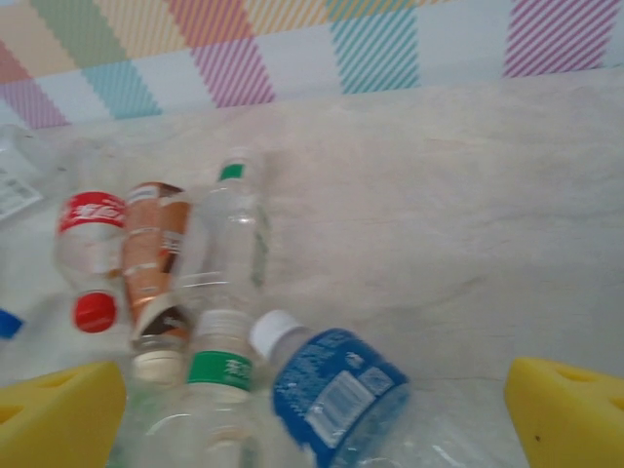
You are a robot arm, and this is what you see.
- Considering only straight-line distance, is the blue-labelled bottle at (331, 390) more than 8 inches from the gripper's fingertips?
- No
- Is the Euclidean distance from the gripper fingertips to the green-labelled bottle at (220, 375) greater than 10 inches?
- No
